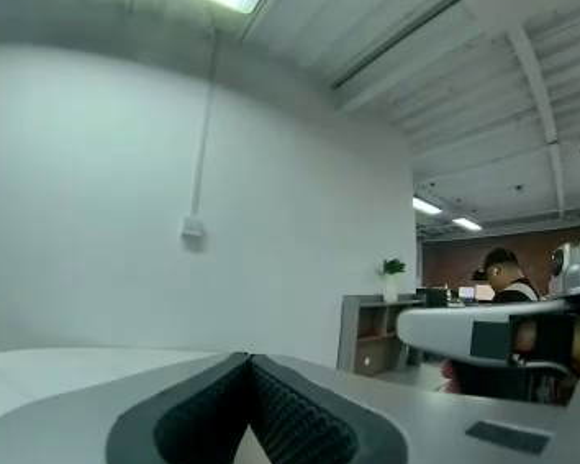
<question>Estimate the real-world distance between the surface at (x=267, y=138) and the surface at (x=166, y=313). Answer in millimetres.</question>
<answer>Approximately 1073 mm.</answer>
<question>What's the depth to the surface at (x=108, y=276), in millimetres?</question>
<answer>Approximately 838 mm.</answer>
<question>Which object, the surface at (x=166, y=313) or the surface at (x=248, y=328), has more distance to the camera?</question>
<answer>The surface at (x=248, y=328).</answer>
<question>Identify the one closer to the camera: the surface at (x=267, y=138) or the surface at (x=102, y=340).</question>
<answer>The surface at (x=102, y=340).</answer>
